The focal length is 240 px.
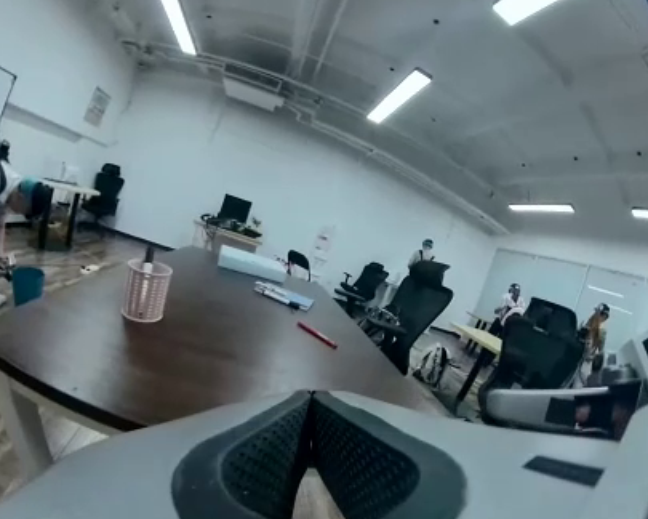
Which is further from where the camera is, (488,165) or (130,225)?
(488,165)

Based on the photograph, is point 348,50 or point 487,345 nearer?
point 487,345

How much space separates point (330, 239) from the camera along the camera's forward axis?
4.355m

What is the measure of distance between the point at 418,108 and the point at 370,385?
14.572ft

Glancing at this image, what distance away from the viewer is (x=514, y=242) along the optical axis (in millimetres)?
4848

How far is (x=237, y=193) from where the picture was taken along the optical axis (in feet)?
12.812

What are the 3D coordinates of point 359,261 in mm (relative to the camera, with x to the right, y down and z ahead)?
(664, 43, 4525)

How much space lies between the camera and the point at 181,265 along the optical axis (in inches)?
32.50

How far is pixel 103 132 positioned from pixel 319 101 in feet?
11.859

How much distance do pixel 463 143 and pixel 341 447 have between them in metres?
5.245

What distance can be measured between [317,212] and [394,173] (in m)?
1.724

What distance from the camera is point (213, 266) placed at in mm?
979

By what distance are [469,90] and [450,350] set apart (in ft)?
13.675

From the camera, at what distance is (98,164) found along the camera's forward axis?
3087 mm

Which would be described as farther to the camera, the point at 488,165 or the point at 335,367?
the point at 488,165

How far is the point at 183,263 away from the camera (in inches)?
33.32

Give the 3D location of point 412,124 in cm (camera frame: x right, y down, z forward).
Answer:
(165.8, -253.5, 411.6)

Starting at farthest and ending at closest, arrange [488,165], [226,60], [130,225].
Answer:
[488,165], [130,225], [226,60]

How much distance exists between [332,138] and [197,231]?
286.2 cm

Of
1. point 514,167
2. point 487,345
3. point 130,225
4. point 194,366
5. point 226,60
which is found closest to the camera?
point 194,366

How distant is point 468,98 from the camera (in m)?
2.914

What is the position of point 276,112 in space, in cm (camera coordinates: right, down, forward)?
(-82.5, -263.1, 392.0)

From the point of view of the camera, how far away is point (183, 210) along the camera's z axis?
12.174ft
